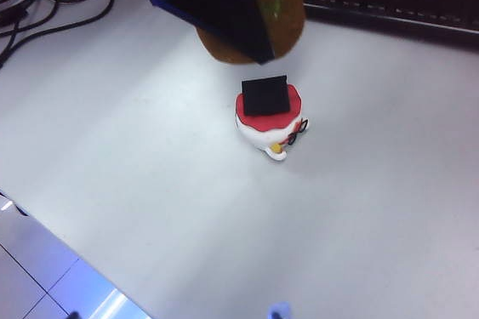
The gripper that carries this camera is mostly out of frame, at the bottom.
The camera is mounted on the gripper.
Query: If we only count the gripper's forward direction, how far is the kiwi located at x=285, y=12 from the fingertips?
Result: 19.0 centimeters.
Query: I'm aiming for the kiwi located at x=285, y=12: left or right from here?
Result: Right.
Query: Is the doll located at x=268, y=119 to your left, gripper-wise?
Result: No.
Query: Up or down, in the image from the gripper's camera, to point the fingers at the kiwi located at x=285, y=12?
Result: Up.
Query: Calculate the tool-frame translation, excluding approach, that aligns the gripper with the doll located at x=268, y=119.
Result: 4.8 centimeters to the right, 4.4 centimeters down.
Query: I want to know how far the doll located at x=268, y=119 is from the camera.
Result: 29.6 centimeters.
